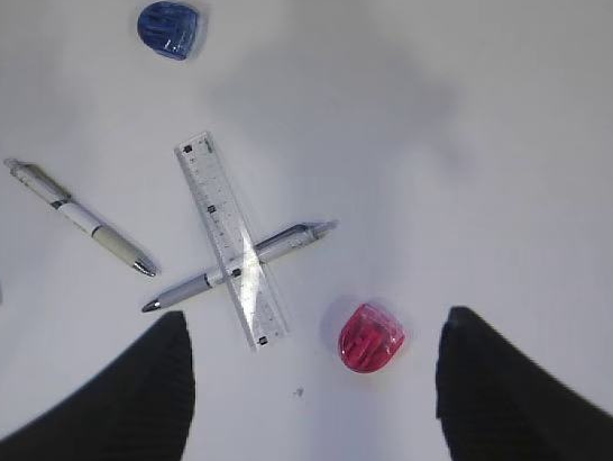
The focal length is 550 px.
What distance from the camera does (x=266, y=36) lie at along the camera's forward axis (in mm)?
396

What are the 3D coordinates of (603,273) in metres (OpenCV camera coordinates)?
(0.189, 0.027, 0.352)

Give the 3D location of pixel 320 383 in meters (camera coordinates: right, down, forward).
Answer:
(0.010, 0.106, 0.386)

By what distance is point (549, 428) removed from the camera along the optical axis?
0.244 feet

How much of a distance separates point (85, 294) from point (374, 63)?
0.271 m

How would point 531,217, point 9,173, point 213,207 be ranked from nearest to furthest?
point 531,217 < point 213,207 < point 9,173

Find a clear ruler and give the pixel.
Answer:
(230, 236)

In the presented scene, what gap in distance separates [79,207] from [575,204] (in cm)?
35.0

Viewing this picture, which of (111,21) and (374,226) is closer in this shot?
(374,226)

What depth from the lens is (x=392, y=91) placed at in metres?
0.379

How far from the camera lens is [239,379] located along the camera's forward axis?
15.61 inches

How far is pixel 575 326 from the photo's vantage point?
35.4 centimetres

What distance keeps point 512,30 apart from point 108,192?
31.0cm

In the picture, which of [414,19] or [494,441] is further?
[414,19]

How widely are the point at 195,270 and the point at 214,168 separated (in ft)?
0.248

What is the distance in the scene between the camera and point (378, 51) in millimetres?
381

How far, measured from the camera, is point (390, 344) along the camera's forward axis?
0.363 meters

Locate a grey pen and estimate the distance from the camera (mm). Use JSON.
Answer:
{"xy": [194, 287], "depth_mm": 395}

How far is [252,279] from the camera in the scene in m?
0.392

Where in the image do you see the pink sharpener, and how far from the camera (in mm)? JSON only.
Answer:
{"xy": [371, 337], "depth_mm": 366}
